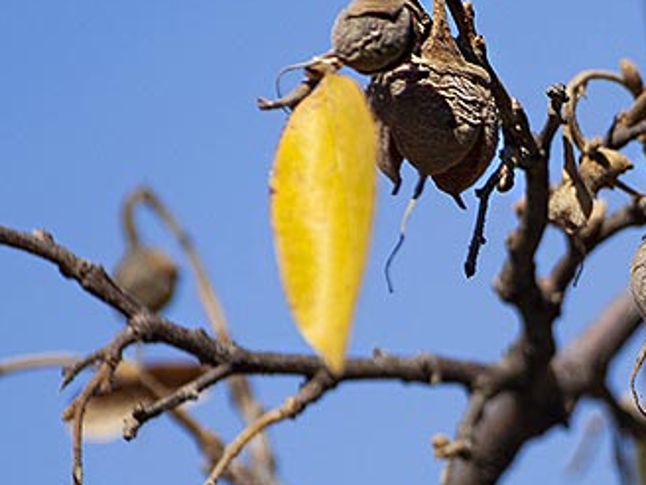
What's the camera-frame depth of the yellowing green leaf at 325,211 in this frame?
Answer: Approximately 10.5 inches.
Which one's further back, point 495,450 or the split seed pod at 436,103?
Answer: Point 495,450 is deeper.
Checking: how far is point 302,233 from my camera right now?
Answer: It's about 10.5 inches away.
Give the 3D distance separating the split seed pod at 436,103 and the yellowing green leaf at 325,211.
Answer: They're about 0.7 inches apart.
